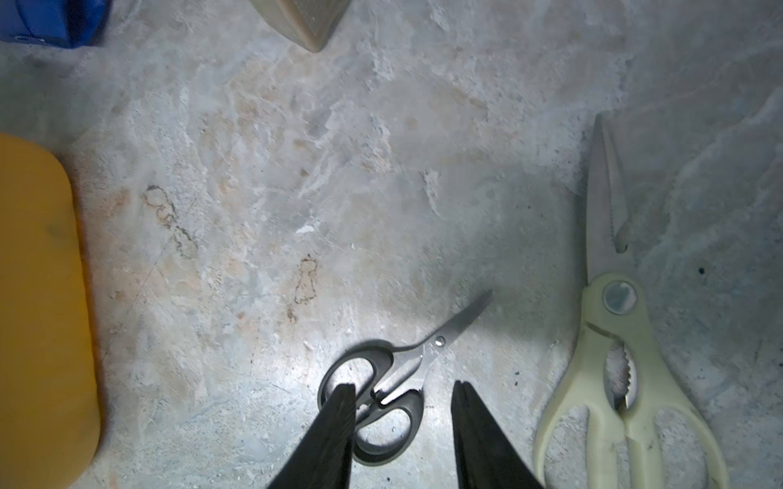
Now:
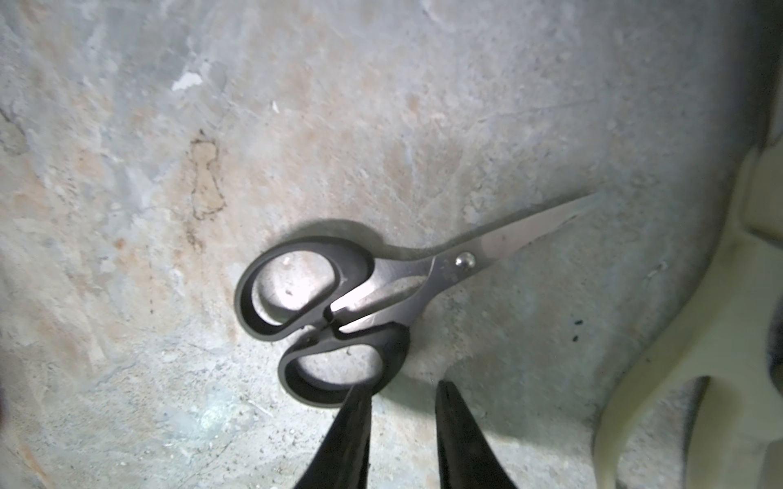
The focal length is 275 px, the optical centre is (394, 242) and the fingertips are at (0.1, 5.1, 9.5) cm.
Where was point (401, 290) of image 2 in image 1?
[410, 368]
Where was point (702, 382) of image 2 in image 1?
[587, 411]
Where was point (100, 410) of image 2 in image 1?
[190, 438]
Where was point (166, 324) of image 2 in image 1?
[259, 370]
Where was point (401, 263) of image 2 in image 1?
[408, 352]
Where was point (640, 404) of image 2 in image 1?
[549, 423]
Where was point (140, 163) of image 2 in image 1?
[267, 269]
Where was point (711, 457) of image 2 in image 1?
[594, 459]
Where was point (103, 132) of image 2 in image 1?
[249, 250]
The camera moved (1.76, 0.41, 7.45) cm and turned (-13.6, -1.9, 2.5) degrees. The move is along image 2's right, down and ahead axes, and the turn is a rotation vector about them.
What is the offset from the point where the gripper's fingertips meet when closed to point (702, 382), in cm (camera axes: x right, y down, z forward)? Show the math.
Same point in image 1: (587, 411)
Lens distortion: small
Corrected for the turn = (587, 411) rotated by (13.6, 1.9, -2.5) degrees = (585, 326)
Shift in x = 585 − 702 = -117 px
Pixels from centre = 585 − 394 = 191 px
Depth = (focal length × move right − pixels from centre × move ahead) / shift = (275 × 1.76 − 191 × 7.45) / (-117) = (484 − 1422.95) / (-117) = -938.95 / (-117) = 8.0 cm
Right of the camera ≈ 9.0 cm
Down from the camera ≈ 3.8 cm
From the fingertips = (right, down, depth) − fingertips = (9.0, 3.8, 8.0) − (0.1, 5.1, 9.5) = (8.9, -1.3, -1.5) cm
Between the fingers? no
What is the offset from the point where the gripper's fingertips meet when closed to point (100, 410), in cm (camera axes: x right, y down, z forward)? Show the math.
Same point in image 1: (190, 438)
Lens distortion: small
Corrected for the turn = (190, 438) rotated by (13.6, 1.9, -2.5) degrees = (234, 356)
Shift in x = 234 − 100 = 134 px
Pixels from centre = 234 − 394 = -160 px
Depth = (focal length × move right − pixels from centre × move ahead) / shift = (275 × 1.76 − (-160) × 7.45) / 134 = (484 − (-1192)) / 134 = 1676 / 134 = 12.5 cm
Right of the camera ≈ -13.4 cm
Down from the camera ≈ 7.1 cm
From the fingertips = (right, down, depth) − fingertips = (-13.4, 7.1, 12.5) − (0.1, 5.1, 9.5) = (-13.5, 2.0, 3.0) cm
Between the fingers? no
